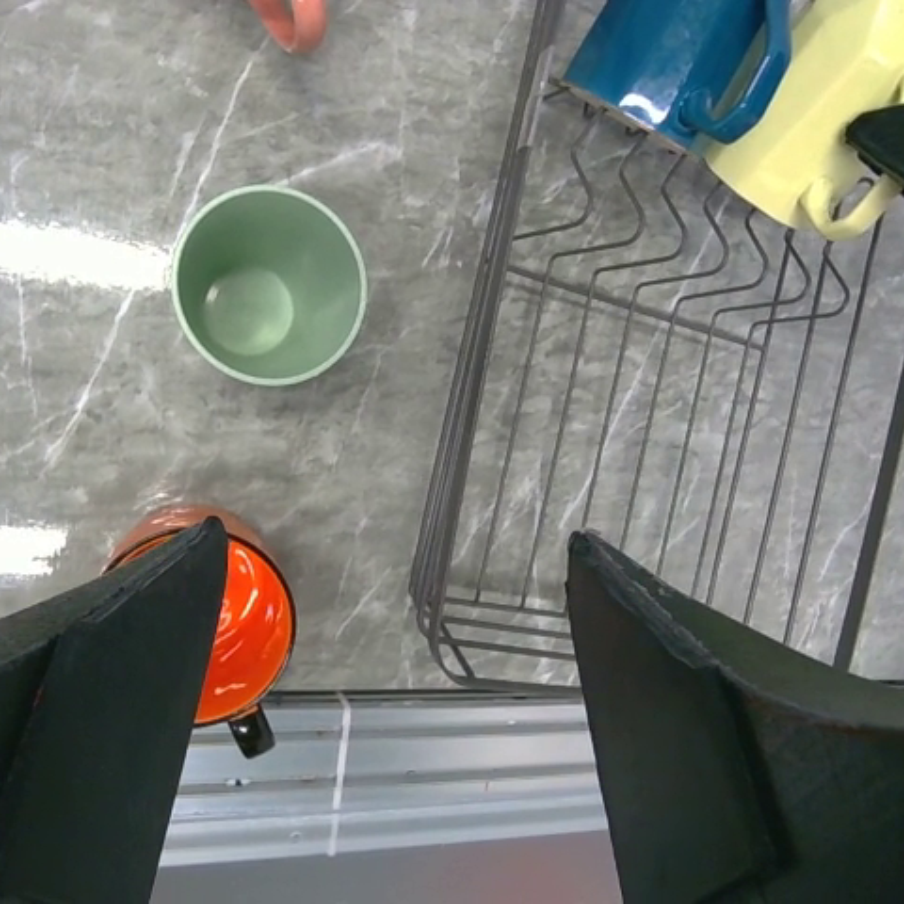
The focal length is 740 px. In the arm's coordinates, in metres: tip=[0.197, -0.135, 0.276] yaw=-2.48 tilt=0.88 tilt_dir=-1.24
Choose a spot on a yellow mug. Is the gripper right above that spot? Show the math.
Yellow mug: at (865, 55)
Spot straight below the gripper: (235, 458)
Gap right in the picture ~ 0.264 m
Gap up in the picture ~ 0.192 m
Picture right, in the arm's axes = (cos(yaw), sin(yaw)) = (cos(-2.48), sin(-2.48)) = (-0.789, -0.614)
Picture up, in the arm's axes = (-sin(yaw), cos(yaw)) = (0.614, -0.789)
Move = gap right * picture right + gap up * picture up = 0.264 * (-0.789, -0.614) + 0.192 * (0.614, -0.789) = (-0.090, -0.314) m
Target = tip + move = (0.197, -0.135) + (-0.090, -0.314) = (0.107, -0.449) m
Length of the move = sqrt((-0.090)**2 + (-0.314)**2) = 0.327 m
Lined up (within 0.02 m)? 0.327 >= 0.02, so no
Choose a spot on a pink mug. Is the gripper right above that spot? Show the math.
Pink mug: at (300, 27)
Spot straight below the gripper: (235, 458)
Gap right in the picture ~ 0.017 m
Gap up in the picture ~ 0.192 m
Picture right, in the arm's axes = (cos(yaw), sin(yaw)) = (cos(-2.48), sin(-2.48)) = (-0.789, -0.614)
Picture up, in the arm's axes = (-sin(yaw), cos(yaw)) = (0.614, -0.789)
Move = gap right * picture right + gap up * picture up = 0.017 * (-0.789, -0.614) + 0.192 * (0.614, -0.789) = (0.104, -0.162) m
Target = tip + move = (0.197, -0.135) + (0.104, -0.162) = (0.301, -0.297) m
Length of the move = sqrt(0.104**2 + (-0.162)**2) = 0.193 m
Lined up (within 0.02 m)? 0.193 >= 0.02, so no
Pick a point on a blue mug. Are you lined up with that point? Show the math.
Blue mug: at (660, 61)
Spot straight below the gripper: (235, 458)
Gap right in the picture ~ 0.179 m
Gap up in the picture ~ 0.191 m
Picture right, in the arm's axes = (cos(yaw), sin(yaw)) = (cos(-2.48), sin(-2.48)) = (-0.789, -0.614)
Picture up, in the arm's axes = (-sin(yaw), cos(yaw)) = (0.614, -0.789)
Move = gap right * picture right + gap up * picture up = 0.179 * (-0.789, -0.614) + 0.191 * (0.614, -0.789) = (-0.024, -0.261) m
Target = tip + move = (0.197, -0.135) + (-0.024, -0.261) = (0.173, -0.396) m
Length of the move = sqrt((-0.024)**2 + (-0.261)**2) = 0.262 m
Lined up (within 0.02 m)? 0.262 >= 0.02, so no
